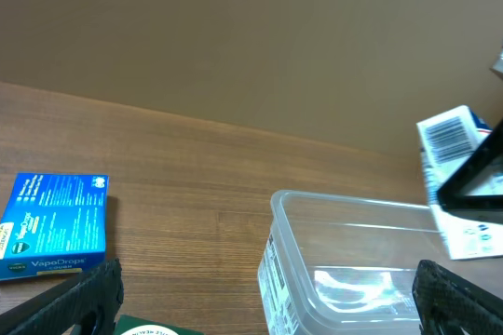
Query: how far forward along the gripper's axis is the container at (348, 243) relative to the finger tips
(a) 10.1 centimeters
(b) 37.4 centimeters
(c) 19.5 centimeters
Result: (c)
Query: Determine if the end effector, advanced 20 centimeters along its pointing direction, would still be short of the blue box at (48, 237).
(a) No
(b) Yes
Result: (a)
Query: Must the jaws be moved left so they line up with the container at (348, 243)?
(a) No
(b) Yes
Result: (a)
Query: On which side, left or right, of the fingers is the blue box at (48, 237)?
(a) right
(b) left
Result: (b)
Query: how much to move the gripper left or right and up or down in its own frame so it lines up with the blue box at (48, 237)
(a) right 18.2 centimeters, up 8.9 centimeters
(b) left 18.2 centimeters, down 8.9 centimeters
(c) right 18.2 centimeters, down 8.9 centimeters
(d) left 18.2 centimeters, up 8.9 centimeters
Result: (b)
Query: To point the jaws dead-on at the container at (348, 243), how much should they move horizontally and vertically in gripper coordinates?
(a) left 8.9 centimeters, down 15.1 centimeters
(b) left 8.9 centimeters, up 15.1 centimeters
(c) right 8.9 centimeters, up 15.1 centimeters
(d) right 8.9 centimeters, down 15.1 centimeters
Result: (d)
